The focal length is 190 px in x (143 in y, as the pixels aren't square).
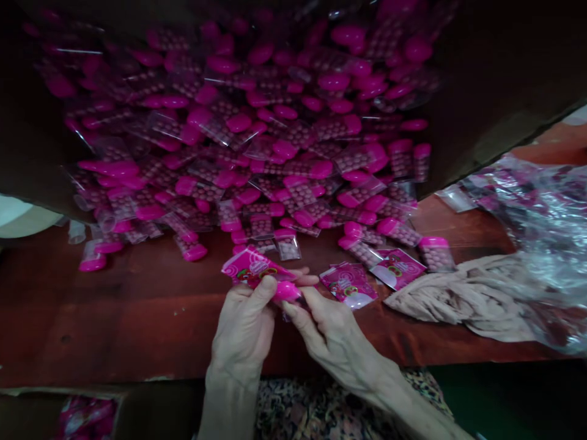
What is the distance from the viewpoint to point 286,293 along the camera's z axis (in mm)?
204

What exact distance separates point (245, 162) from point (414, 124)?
247mm

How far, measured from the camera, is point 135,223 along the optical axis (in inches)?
12.10

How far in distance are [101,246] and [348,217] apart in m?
0.424

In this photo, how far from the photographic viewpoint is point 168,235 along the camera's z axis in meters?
0.312

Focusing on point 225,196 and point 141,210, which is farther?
point 225,196

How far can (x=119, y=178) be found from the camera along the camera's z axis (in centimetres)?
23.0

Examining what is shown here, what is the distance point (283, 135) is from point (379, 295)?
345 millimetres

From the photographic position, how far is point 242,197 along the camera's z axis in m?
0.310

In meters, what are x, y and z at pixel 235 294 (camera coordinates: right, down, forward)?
(-0.063, 0.105, 0.200)

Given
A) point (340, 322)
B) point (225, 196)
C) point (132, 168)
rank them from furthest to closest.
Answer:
point (225, 196) > point (132, 168) > point (340, 322)

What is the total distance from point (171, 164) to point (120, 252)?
0.230 metres

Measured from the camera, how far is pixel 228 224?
315mm

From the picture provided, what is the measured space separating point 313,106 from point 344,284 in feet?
1.149

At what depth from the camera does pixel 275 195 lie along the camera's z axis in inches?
12.81

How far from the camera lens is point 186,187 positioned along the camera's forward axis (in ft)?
0.867

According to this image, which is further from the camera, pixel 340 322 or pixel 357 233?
pixel 357 233

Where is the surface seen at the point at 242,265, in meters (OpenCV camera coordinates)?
(-0.049, 0.058, 0.181)

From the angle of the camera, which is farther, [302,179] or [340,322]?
[302,179]

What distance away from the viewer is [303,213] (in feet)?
1.031

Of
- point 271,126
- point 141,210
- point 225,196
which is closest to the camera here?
point 141,210

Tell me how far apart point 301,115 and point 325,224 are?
24.1 cm

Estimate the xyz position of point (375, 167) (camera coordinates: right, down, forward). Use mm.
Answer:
(122, -107, 315)
